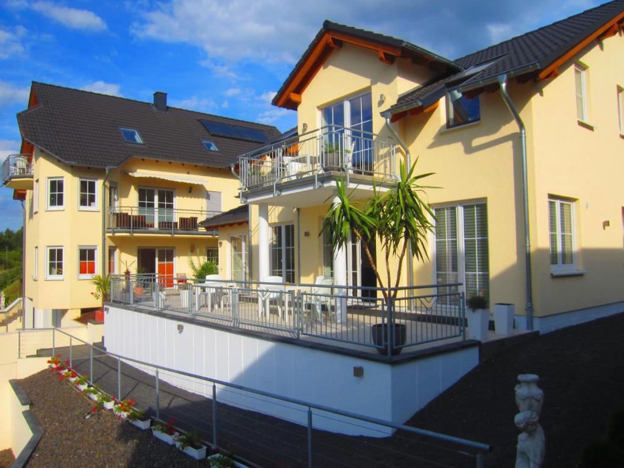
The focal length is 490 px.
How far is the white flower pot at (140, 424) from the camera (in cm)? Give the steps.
Opposite edges: (129, 421), (150, 421)
Actual size ≈ 37.4 cm
Apparent size = 150 − 129 = 21 px
Depth = focal length × actual size ÷ apparent size = 490 × 37.4 ÷ 21 = 872.7 cm
